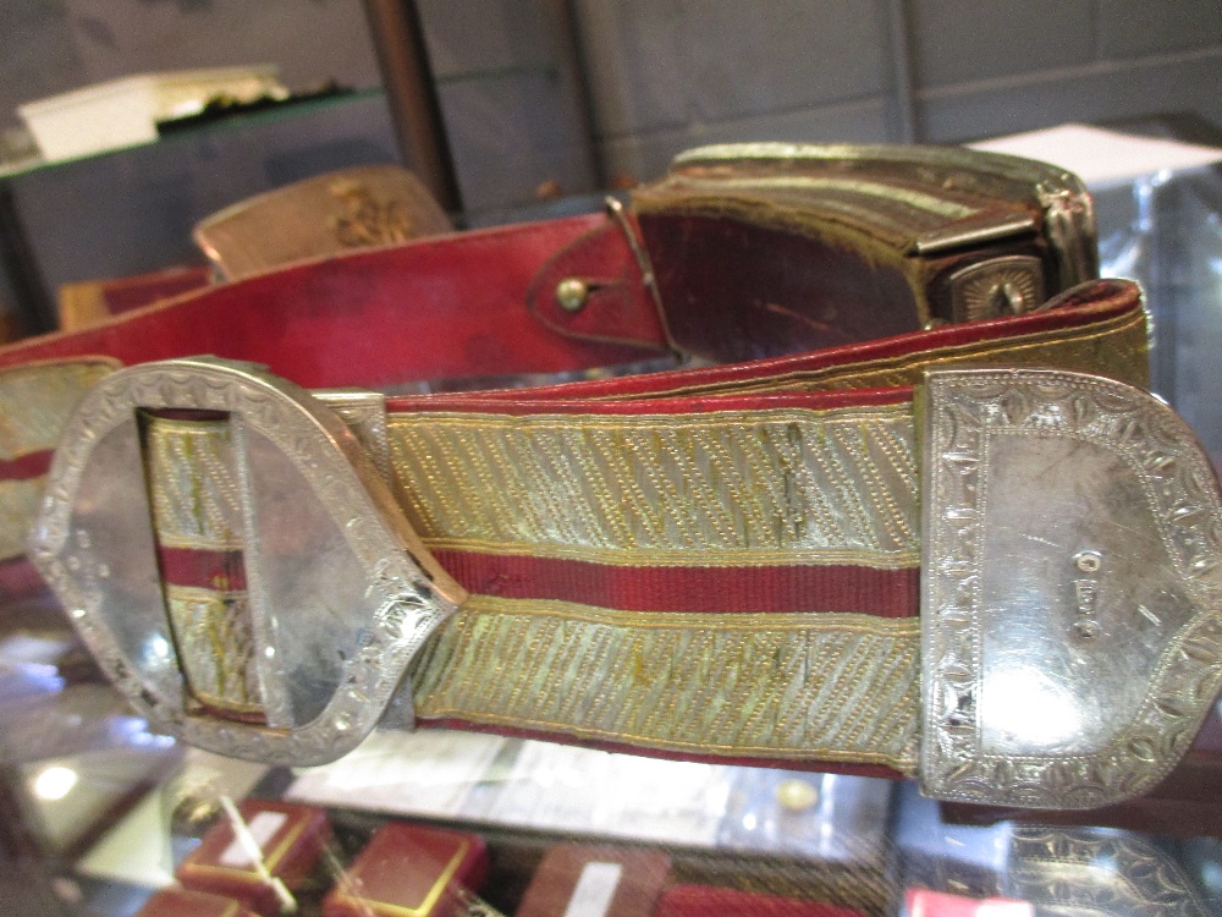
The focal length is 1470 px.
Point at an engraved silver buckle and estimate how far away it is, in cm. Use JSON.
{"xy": [290, 559], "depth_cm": 22.8}
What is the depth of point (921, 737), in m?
0.204
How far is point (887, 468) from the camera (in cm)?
19.7
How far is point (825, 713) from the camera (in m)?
0.209
